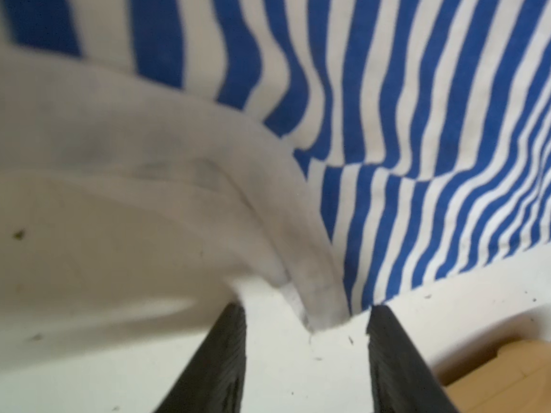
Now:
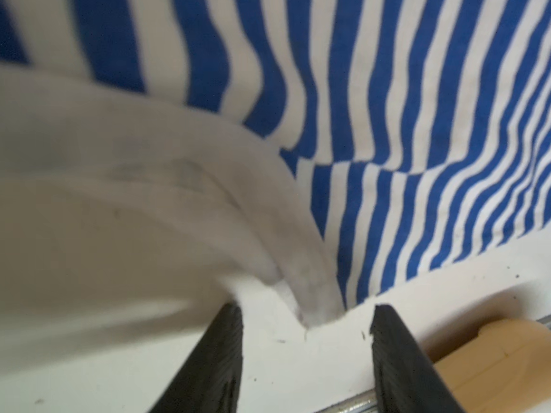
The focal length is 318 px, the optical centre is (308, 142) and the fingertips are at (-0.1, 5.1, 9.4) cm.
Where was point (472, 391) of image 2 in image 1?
[490, 409]
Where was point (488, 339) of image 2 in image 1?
[506, 359]
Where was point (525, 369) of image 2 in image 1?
[543, 389]
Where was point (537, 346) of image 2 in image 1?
out of view
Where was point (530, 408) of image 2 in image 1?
out of view
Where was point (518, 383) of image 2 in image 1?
[536, 403]
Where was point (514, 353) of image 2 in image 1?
[532, 373]
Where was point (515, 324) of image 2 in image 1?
[532, 345]
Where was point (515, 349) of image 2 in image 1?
[533, 369]
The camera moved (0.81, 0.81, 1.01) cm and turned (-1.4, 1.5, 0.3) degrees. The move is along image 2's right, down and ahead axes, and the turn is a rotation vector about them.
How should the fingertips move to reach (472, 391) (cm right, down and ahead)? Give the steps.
In image 1: (490, 409)
Lens distortion: small
With the camera's turn undone = (490, 409) rotated by (1.4, -1.5, -0.3) degrees = (477, 391)
Shift in x = 477 - 472 = 5 px, too small to triangulate
Estimated depth ≈ 14.5 cm
Right of the camera ≈ 7.5 cm
Down from the camera ≈ 10.6 cm
From the fingertips = (right, down, depth) - fingertips = (7.5, 10.6, 14.5) - (-0.1, 5.1, 9.4) = (7.6, 5.5, 5.1) cm
Would the fingertips close on that exact spot? no
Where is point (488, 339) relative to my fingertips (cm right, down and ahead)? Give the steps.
In image 1: (506, 359)
Lens distortion: small
With the camera's turn undone = (506, 359) rotated by (1.4, -1.5, -0.3) degrees = (493, 344)
Shift in x = 493 - 488 = 5 px, too small to triangulate
Estimated depth ≈ 15.7 cm
Right of the camera ≈ 8.9 cm
Down from the camera ≈ 9.1 cm
From the fingertips = (right, down, depth) - fingertips = (8.9, 9.1, 15.7) - (-0.1, 5.1, 9.4) = (9.0, 4.0, 6.3) cm
Would the fingertips close on that exact spot? no
